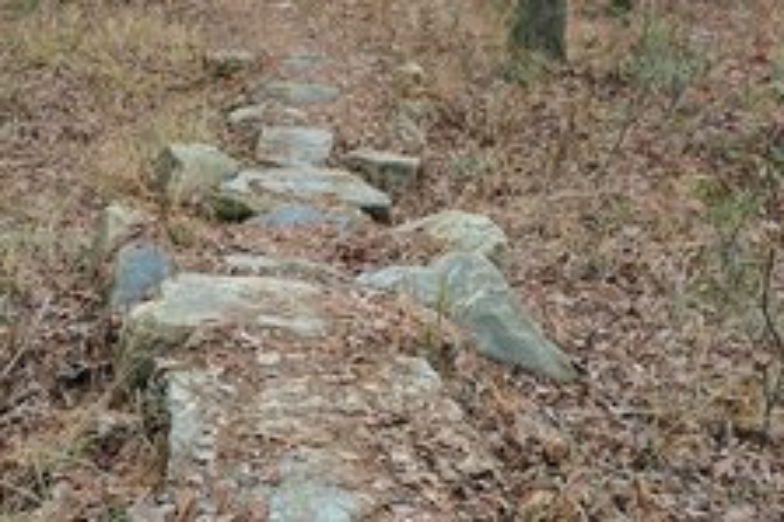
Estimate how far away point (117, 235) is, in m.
5.859
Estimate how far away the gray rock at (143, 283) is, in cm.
524.6
